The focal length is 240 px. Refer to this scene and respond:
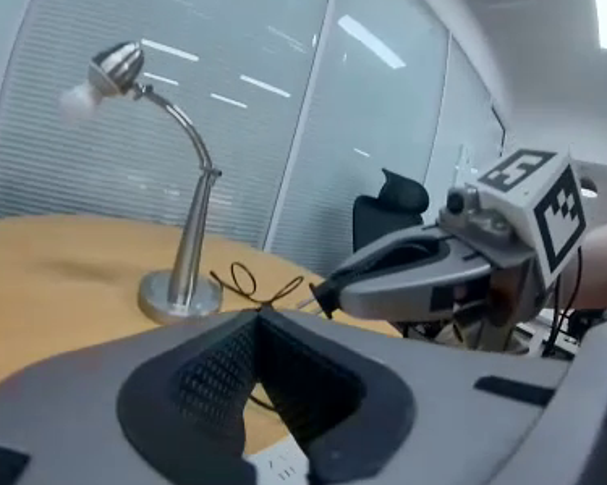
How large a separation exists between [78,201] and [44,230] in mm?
250

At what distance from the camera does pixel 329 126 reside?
1.035 metres

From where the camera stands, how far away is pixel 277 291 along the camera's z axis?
0.606 m

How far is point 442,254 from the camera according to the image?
0.168m

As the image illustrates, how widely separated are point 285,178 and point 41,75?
982 mm

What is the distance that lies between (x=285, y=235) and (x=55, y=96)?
104.1cm

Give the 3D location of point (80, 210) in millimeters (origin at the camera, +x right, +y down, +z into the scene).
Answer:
(-733, -72, 604)

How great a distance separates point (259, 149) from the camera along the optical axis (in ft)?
2.921

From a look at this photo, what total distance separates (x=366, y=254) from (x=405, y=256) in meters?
0.035

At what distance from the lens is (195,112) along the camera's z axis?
2.290ft

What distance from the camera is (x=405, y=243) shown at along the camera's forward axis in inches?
8.19

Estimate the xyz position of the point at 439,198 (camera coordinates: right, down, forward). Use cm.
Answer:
(109.8, -31.8, 187.3)

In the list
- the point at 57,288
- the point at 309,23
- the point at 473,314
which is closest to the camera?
the point at 473,314

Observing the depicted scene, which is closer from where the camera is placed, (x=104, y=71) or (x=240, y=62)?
(x=104, y=71)

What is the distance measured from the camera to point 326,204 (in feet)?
3.900

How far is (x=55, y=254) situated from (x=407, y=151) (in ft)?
5.524

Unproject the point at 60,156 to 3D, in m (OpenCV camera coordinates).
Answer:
(-0.756, -0.240, 0.503)

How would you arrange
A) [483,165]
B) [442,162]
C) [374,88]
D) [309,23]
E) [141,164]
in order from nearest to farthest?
[141,164]
[309,23]
[374,88]
[442,162]
[483,165]

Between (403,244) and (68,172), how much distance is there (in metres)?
0.911

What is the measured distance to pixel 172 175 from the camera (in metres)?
0.742

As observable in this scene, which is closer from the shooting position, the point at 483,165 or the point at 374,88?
the point at 374,88

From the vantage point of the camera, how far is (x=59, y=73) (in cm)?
39.4

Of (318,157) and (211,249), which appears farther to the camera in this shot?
(318,157)
